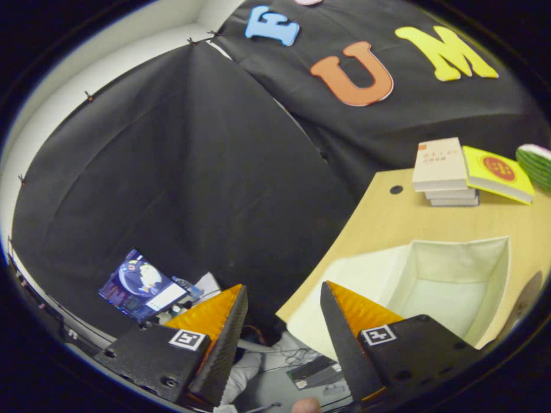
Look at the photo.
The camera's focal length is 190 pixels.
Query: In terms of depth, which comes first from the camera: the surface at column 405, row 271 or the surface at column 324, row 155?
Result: the surface at column 405, row 271
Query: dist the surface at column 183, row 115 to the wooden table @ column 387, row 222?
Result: 111.0 centimeters
